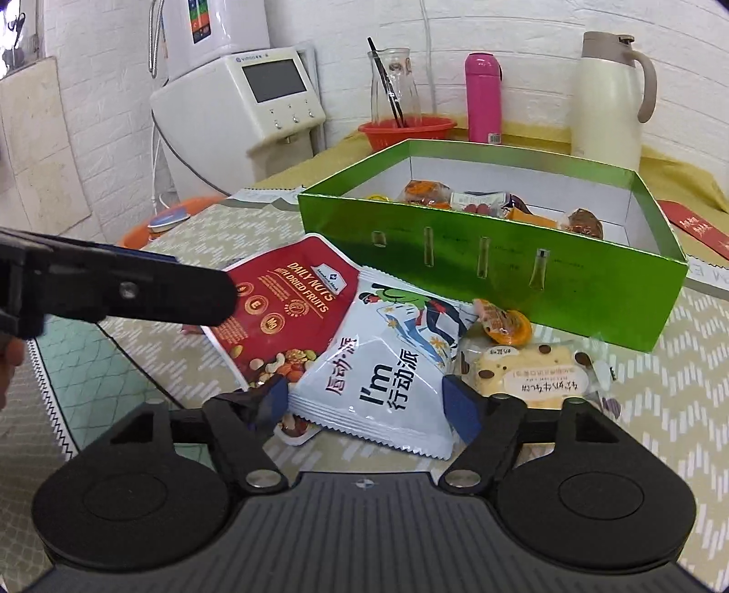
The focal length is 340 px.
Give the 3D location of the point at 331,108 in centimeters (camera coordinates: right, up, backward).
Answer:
(-8.4, 46.4, -74.6)

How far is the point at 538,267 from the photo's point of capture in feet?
0.59

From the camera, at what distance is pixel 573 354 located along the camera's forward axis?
0.521ft

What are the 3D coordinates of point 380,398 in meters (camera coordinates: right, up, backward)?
(0.007, -0.046, -0.151)

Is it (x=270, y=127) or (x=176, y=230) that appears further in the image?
(x=270, y=127)

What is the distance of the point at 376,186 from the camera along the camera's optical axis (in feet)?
1.15

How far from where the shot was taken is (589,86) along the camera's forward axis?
369 millimetres

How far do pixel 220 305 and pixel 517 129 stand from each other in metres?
0.66

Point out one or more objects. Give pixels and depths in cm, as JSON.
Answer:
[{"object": "small orange jelly cup", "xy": [506, 326], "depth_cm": 19.0}]

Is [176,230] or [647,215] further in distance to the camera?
[176,230]

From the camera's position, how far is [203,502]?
4.5cm

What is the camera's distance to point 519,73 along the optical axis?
49.2 cm

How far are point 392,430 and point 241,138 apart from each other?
68.4 cm

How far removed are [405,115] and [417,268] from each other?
455 millimetres

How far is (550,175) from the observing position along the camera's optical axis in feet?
1.04

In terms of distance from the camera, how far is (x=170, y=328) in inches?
9.88

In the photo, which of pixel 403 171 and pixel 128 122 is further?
pixel 128 122
